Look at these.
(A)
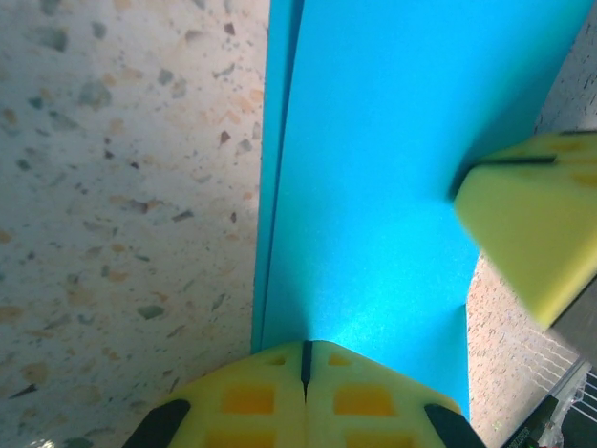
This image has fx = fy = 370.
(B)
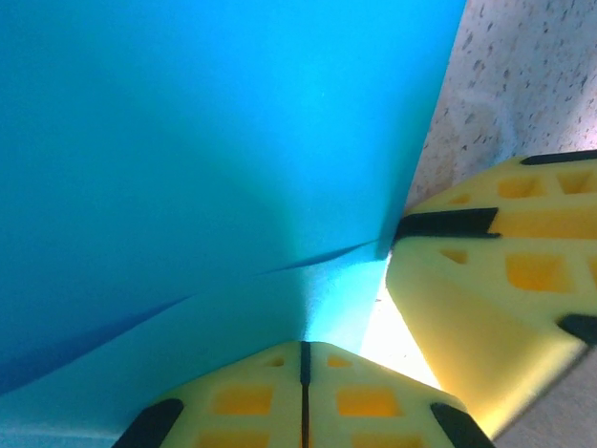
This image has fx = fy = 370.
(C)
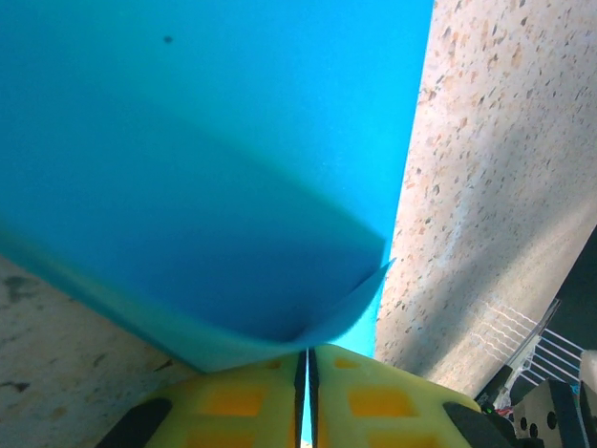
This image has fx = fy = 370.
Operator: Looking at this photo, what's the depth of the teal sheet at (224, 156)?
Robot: 5.4 cm
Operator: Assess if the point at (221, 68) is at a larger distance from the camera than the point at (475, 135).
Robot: no
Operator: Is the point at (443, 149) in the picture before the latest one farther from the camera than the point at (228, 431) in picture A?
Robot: yes
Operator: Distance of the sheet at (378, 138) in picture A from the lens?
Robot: 8.0 cm
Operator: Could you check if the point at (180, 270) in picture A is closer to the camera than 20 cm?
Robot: yes
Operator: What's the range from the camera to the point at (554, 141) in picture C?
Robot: 17.0 cm
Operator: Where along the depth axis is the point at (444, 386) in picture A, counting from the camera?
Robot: 16.4 cm
